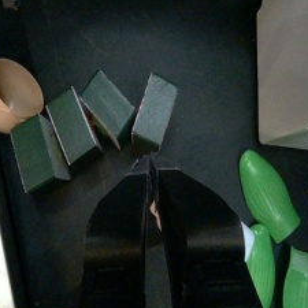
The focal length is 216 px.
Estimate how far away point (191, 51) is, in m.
0.194
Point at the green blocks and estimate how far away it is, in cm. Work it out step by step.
Pixel: (85, 118)
Edge pixels: (55, 133), (86, 119)
Size in the image = √((86 − 55)² + (133 − 119)²) = 34 px
Physical size ≈ 2.2 cm
Depth = focal length × physical size / size in the image = 216 × 2.2 / 34 = 14.0 cm
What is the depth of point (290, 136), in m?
0.144
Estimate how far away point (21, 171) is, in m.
0.141
